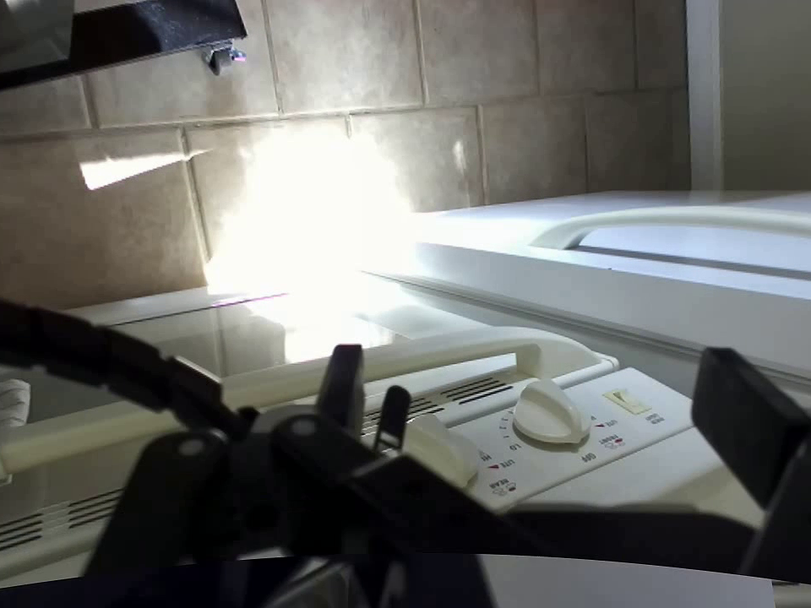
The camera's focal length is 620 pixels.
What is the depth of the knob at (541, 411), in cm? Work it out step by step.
True size ≈ 4.8 cm
Edges: (522, 392), (574, 443)
Apparent size = √((574 - 522)² + (443 - 392)²) = 73 px
Distance from the camera = focal length × true size / apparent size = 620 × 4.8 / 73 = 40.8 cm
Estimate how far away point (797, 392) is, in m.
0.42
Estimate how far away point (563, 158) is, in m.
1.51
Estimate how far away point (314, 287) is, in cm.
106.6
